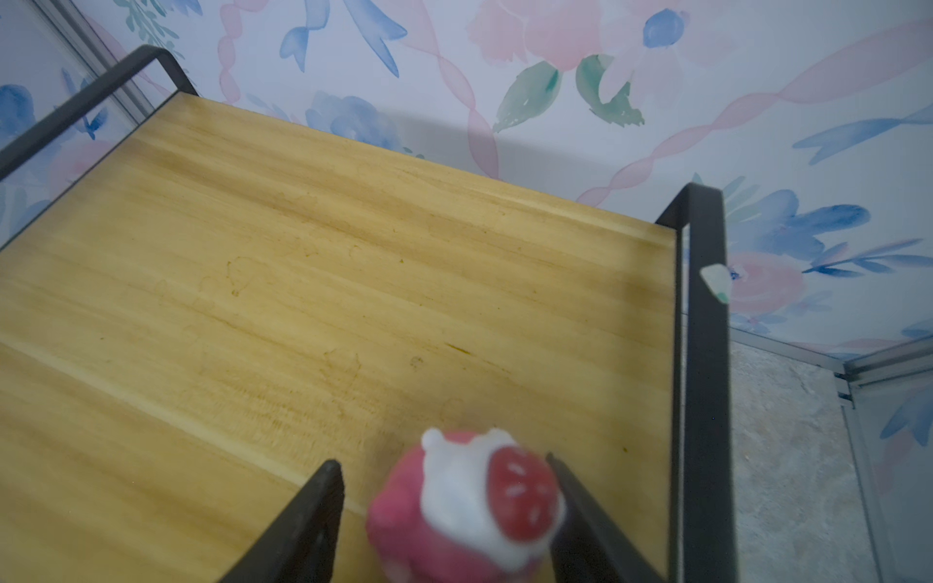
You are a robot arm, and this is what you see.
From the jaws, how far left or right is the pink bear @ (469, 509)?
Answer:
0.7 cm right.
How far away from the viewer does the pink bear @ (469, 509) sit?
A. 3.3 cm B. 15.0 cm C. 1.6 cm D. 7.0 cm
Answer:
D
